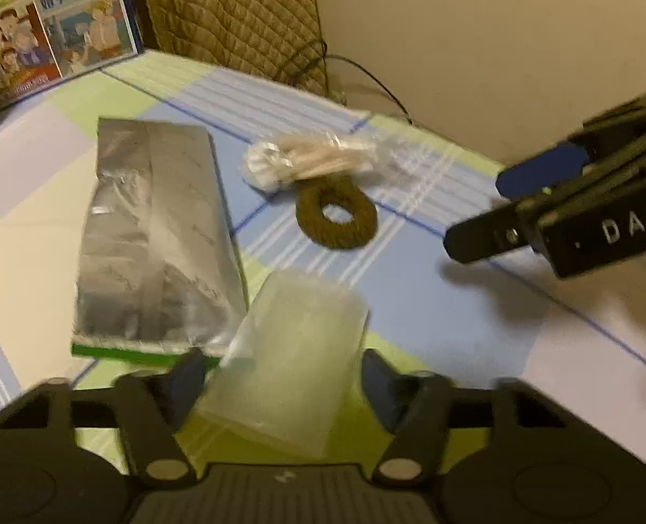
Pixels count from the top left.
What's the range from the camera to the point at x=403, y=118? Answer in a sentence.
That's 83.5cm.
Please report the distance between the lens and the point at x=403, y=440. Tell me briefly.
7.1cm.
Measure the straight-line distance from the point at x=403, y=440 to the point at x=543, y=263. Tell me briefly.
Around 18.3cm, point to point.
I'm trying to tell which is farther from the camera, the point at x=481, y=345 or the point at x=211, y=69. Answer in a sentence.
It's the point at x=211, y=69.
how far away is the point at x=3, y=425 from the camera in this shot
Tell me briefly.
Estimated at 5.8cm.
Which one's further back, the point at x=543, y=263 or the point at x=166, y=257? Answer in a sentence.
The farther one is the point at x=543, y=263.
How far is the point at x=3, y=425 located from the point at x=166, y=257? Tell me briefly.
approx 11.5cm
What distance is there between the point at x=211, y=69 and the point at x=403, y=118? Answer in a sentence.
My estimate is 57.5cm.
